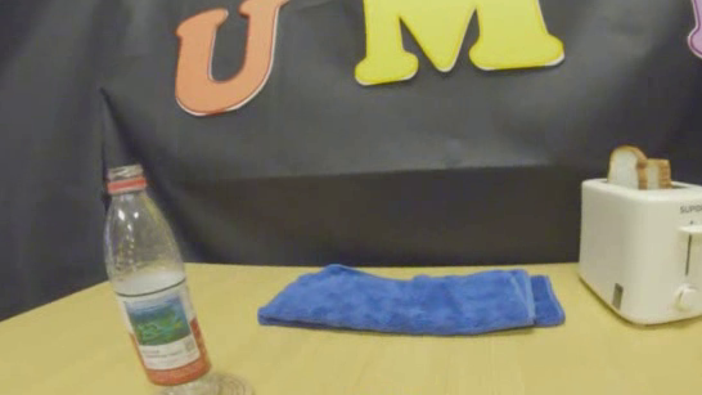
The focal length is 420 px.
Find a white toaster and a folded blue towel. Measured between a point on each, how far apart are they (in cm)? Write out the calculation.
White toaster: pixel (651, 250), depth ≈ 37.8 cm
Folded blue towel: pixel (413, 297), depth ≈ 55.2 cm
Gap in the image plane ≈ 25.0 cm
Depth gap = 55.2 − 37.8 = 17.4 cm
Distance = √(gap in the image plane² + depth gap²) = √(25.0² + 17.4²) = 30.5 cm
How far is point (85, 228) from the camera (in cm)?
88.2
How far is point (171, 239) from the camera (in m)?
0.297
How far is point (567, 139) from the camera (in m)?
0.578
